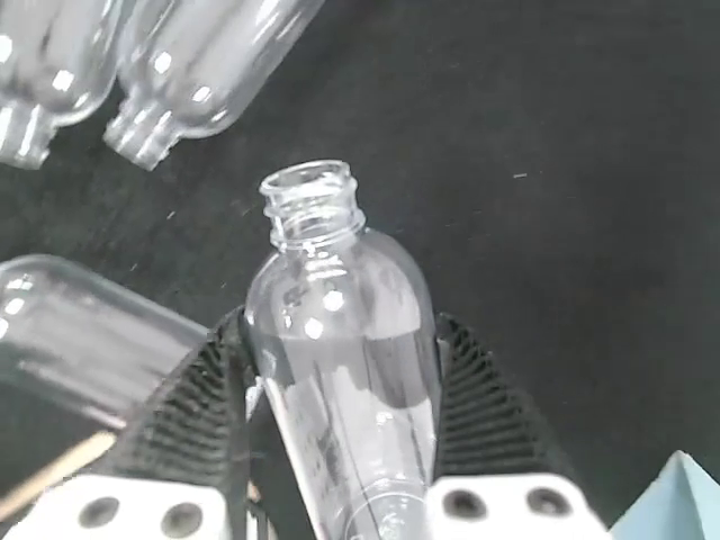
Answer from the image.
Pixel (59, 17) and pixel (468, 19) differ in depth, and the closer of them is pixel (59, 17).
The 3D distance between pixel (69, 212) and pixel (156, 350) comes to 2.4 inches.
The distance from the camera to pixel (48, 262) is 7.4 inches.
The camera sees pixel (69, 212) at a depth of 7.5 inches.
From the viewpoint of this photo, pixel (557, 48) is 8.2 inches away.
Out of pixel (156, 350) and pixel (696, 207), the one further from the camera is pixel (696, 207).
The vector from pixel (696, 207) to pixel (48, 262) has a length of 10.6 inches.
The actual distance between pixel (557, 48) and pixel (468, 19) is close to 1.6 inches.
